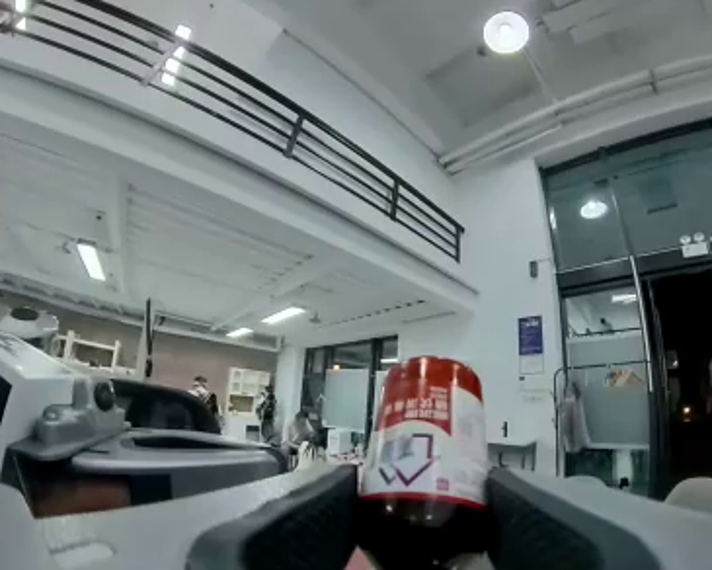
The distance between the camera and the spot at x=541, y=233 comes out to 3.35 m.
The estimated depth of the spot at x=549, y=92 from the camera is 3.29 m.
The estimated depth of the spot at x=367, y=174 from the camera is 3.26 m.
